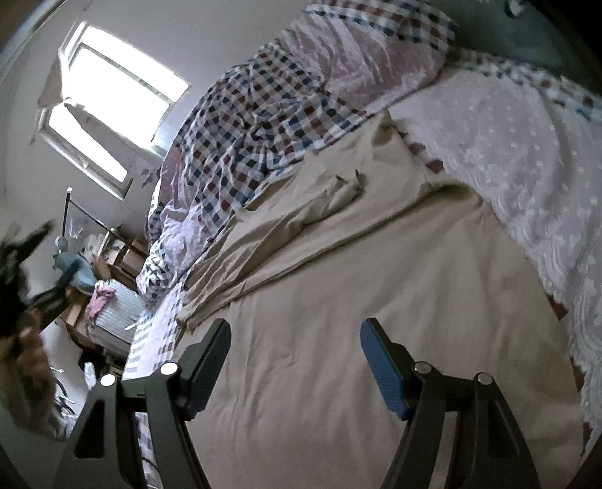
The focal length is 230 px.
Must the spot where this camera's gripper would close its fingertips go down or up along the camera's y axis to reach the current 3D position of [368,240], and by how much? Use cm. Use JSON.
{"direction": "up", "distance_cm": 5.7}

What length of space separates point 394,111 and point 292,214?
10.45 inches

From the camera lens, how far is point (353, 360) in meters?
0.159

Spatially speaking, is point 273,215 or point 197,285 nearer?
point 273,215

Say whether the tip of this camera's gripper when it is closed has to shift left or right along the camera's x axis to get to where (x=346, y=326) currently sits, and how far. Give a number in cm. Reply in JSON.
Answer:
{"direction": "right", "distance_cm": 4.0}

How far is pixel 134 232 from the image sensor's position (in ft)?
4.639

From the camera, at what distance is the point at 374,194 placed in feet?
0.787

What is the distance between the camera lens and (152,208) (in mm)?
902

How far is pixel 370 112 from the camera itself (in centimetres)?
37.9

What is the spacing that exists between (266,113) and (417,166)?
502 mm

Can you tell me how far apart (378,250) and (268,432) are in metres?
0.190

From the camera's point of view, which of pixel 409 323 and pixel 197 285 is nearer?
pixel 409 323

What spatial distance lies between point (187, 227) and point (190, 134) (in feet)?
1.186

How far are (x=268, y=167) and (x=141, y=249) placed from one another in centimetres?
133.9

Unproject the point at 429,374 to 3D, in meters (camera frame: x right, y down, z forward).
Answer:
(0.047, 0.040, 0.065)

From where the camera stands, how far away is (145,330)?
2.483 ft

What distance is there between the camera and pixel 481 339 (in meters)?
0.096

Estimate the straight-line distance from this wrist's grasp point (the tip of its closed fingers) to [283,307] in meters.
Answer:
0.122

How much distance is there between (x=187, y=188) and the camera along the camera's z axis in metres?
0.723

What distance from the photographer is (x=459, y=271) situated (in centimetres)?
13.5

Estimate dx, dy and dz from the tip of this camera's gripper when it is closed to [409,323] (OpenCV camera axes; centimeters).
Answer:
(7.7, 0.6, 1.4)

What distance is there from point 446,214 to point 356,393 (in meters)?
0.162

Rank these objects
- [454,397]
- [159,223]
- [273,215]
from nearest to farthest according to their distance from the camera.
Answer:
[454,397] → [273,215] → [159,223]

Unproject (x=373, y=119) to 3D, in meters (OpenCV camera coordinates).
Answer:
(0.141, -0.263, 0.353)

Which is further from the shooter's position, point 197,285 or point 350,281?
point 197,285

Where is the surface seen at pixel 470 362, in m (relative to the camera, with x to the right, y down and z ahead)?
(0.097, 0.057, 0.093)

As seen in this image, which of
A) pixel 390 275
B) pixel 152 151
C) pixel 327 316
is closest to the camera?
pixel 390 275
